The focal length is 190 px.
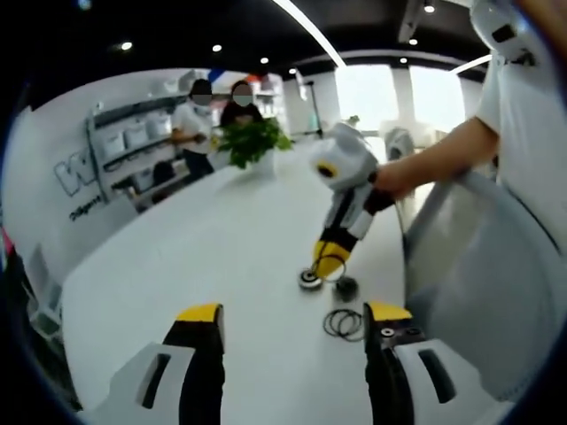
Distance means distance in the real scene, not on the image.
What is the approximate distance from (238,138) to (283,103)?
4334 mm

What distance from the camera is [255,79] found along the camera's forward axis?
324.8 cm

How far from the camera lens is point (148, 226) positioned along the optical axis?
663mm

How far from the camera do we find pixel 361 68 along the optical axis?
137.96 inches

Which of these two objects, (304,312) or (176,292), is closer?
(304,312)

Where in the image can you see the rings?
[343, 323]

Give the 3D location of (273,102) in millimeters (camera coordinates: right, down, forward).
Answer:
(-382, -2755, 3880)

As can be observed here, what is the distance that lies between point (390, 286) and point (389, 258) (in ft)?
0.220

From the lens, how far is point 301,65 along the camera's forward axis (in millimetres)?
4103

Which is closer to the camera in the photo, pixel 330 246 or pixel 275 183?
pixel 330 246

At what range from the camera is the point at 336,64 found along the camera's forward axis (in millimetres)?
3711

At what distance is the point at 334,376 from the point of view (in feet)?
0.517

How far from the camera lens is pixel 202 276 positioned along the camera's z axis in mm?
350

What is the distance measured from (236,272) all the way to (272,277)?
8.0 centimetres

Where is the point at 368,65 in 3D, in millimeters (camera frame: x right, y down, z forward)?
(2058, -3957, 3349)

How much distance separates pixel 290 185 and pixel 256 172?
28.6 centimetres

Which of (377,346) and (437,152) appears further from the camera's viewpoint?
(437,152)

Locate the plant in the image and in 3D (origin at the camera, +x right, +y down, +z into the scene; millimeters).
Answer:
(252, 142), at (-166, -342, 801)

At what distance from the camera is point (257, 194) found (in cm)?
71.4
